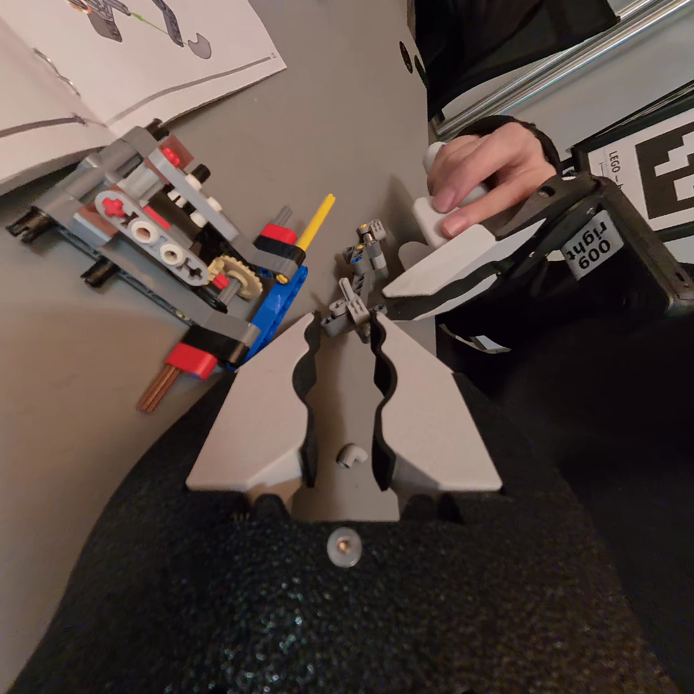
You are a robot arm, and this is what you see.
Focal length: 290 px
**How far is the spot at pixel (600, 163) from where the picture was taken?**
57.5 cm

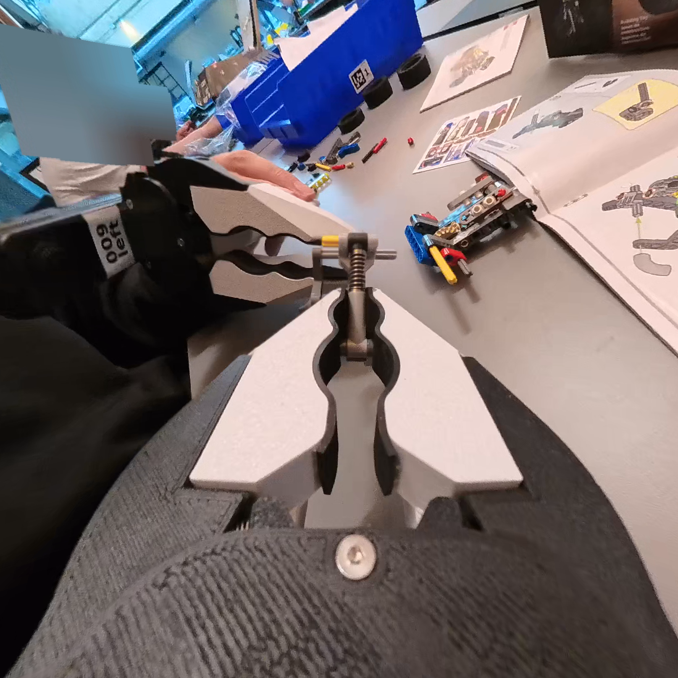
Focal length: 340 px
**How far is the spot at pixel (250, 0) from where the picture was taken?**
105.7 cm

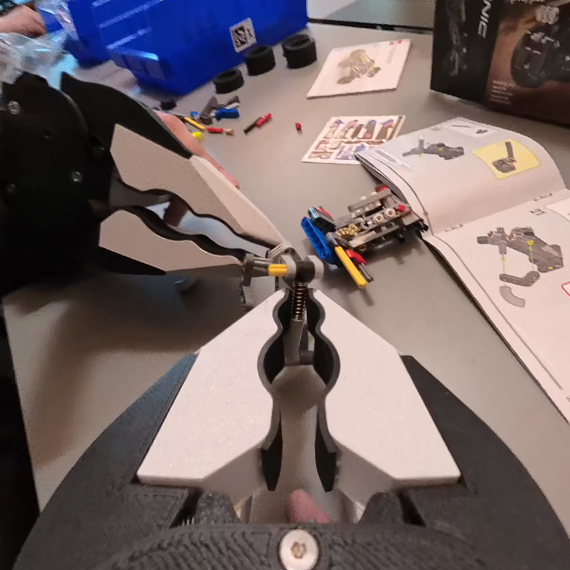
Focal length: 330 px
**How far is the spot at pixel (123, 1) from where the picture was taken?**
61.7 cm

